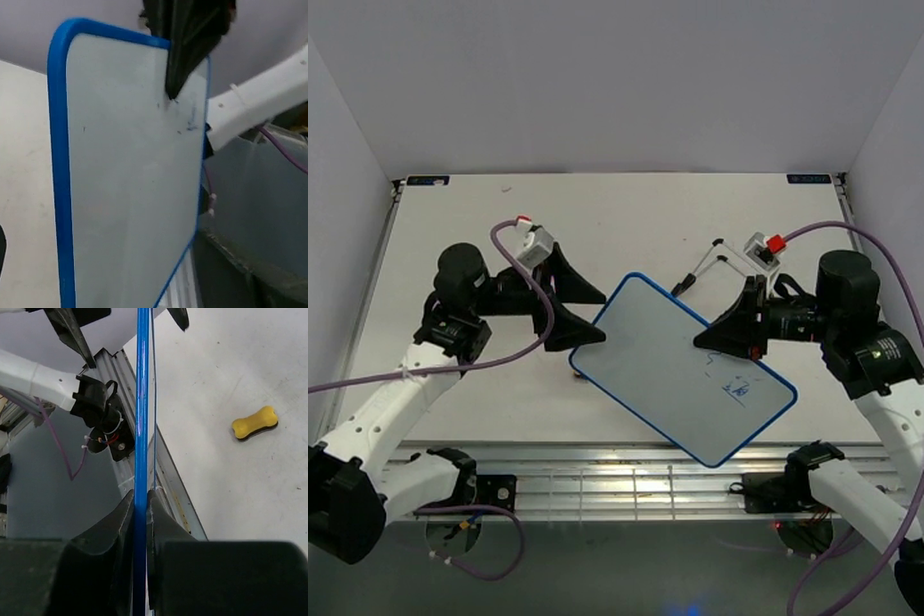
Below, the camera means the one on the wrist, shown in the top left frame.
> How far is the board @ (130, 200) from the end effector fingertips? Answer in inches.
about 2.6 in
